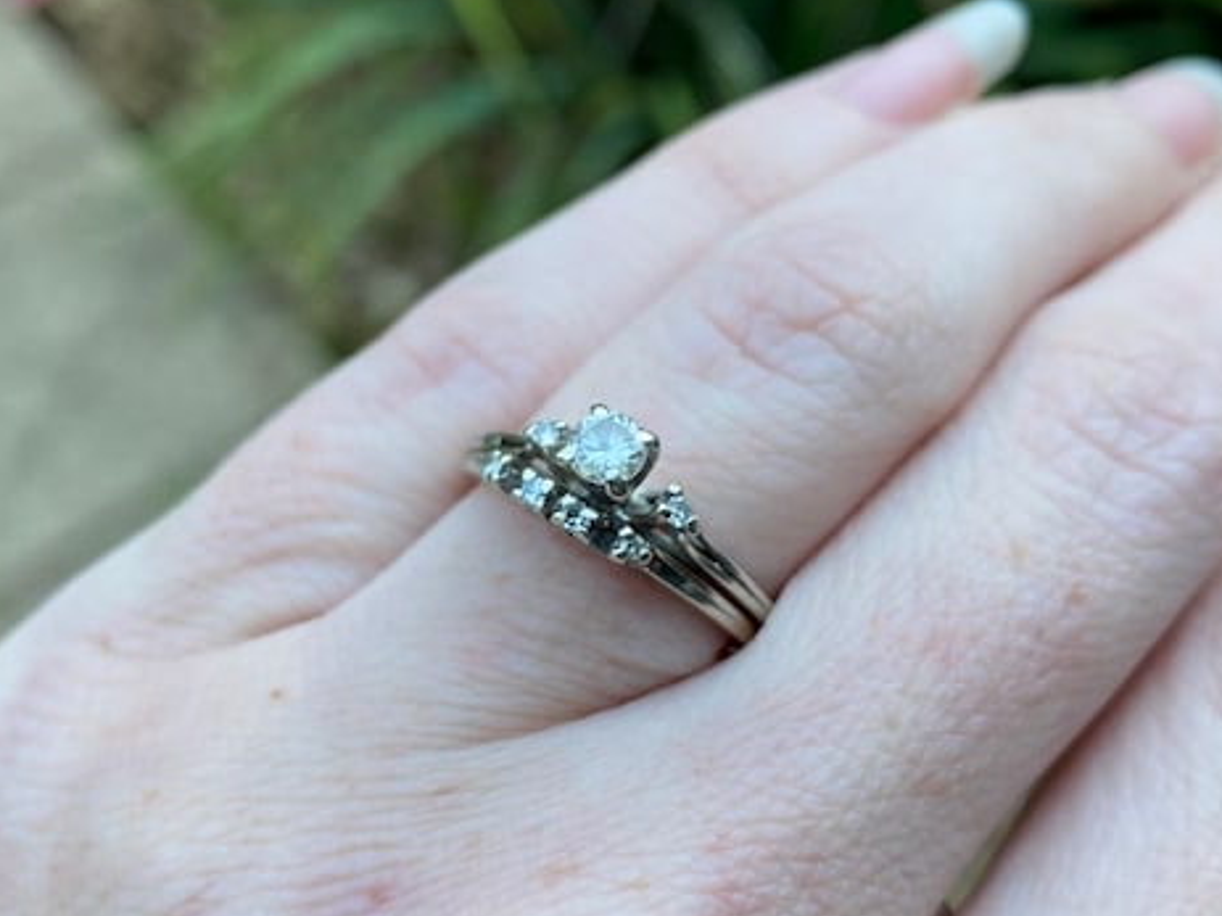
What's the biggest dimension of the diamond ring set seen at (x=621, y=510)?
1.8cm
